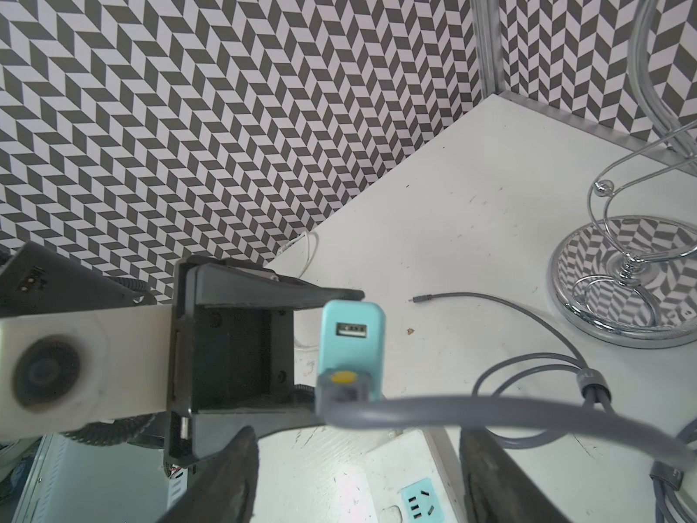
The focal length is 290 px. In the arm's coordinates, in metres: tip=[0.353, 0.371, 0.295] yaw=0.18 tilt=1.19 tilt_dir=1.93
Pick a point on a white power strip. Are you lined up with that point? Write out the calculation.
White power strip: pixel (423, 462)
Where the gripper would land if lowered vertically: (454, 501)
Offset right in the picture ≈ 0.028 m (measured parallel to the ground, though from here the point appears left of the landing spot)
Offset up in the picture ≈ -0.009 m (measured parallel to the ground, though from here the point appears above the landing spot)
Picture right, in the arm's axes = (cos(yaw), sin(yaw)) = (cos(0.18), sin(0.18)) = (0.984, 0.179)
Picture up, in the arm's axes = (-sin(yaw), cos(yaw)) = (-0.179, 0.984)
Move = offset right × picture right + offset up × picture up = 0.028 × (0.984, 0.179) + (-0.009) × (-0.179, 0.984) = (0.029, -0.004) m
New position = tip + move = (0.353, 0.371) + (0.029, -0.004) = (0.382, 0.367) m
Length of the move = √(0.029² + (-0.004)²) = 0.029 m
Lined up (within 0.02 m)? 0.029 ≥ 0.02, so no
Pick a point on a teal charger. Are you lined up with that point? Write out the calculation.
Teal charger: pixel (353, 320)
Where the gripper would land if lowered vertically: (454, 501)
Offset right in the picture ≈ 0.009 m (measured parallel to the ground, though from here the point appears left of the landing spot)
Offset up in the picture ≈ 0.037 m
Picture right, in the arm's axes = (cos(yaw), sin(yaw)) = (cos(0.18), sin(0.18)) = (0.984, 0.179)
Picture up, in the arm's axes = (-sin(yaw), cos(yaw)) = (-0.179, 0.984)
Move = offset right × picture right + offset up × picture up = 0.009 × (0.984, 0.179) + 0.037 × (-0.179, 0.984) = (0.002, 0.038) m
New position = tip + move = (0.353, 0.371) + (0.002, 0.038) = (0.355, 0.409) m
Length of the move = √(0.002² + 0.038²) = 0.038 m
Lined up (within 0.02 m)? 0.038 ≥ 0.02, so no
